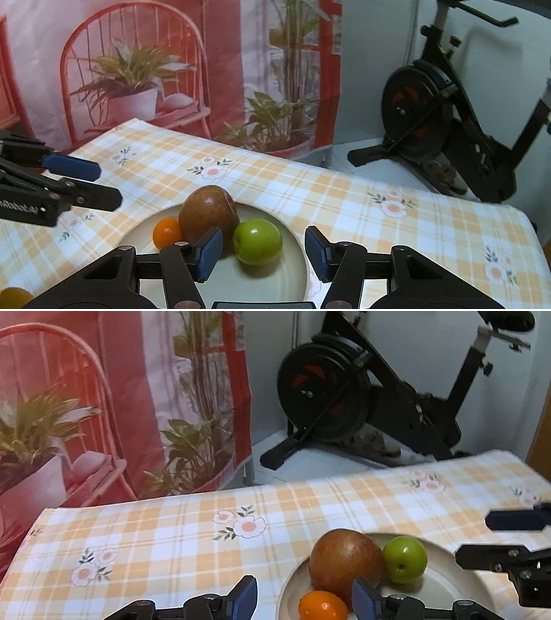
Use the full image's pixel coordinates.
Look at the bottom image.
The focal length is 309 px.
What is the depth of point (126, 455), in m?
0.578
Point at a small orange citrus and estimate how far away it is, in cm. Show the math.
Pixel: (322, 610)
Edges: (297, 606), (347, 619)
Apparent size = sqrt((347 - 297)**2 + (619 - 606)**2) = 52 px
Physical size ~ 4.2 cm
Depth = focal length * physical size / apparent size = 309 * 4.2 / 52 = 25.0 cm
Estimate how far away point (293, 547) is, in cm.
33.6
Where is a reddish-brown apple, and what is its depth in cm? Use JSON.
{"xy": [344, 562], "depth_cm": 24.9}
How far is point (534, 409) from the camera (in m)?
1.011
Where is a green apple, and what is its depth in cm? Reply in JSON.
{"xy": [404, 559], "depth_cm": 26.7}
